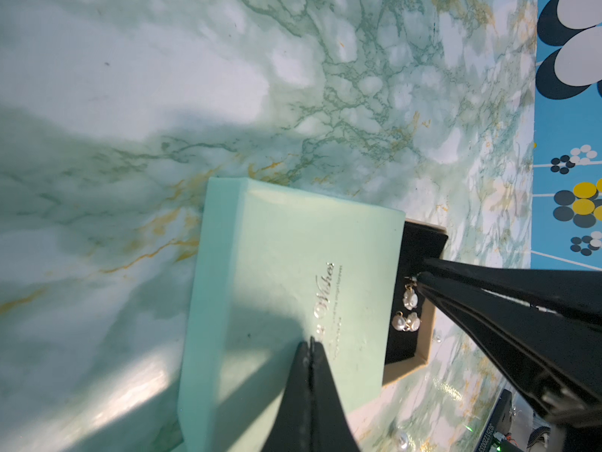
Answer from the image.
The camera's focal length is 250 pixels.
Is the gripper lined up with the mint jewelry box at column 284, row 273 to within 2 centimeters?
No
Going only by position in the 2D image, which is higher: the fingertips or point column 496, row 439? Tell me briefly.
The fingertips are higher in the 2D image.
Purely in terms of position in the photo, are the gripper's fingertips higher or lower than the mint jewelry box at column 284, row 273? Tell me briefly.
The gripper's fingertips are lower in the photo.
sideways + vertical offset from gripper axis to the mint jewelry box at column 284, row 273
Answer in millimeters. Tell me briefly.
The gripper should go 6 millimeters left and 30 millimeters up.
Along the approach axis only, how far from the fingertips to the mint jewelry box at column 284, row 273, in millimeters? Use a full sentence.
The gripper's remaining advance to be level with the mint jewelry box at column 284, row 273 is 10 millimeters.
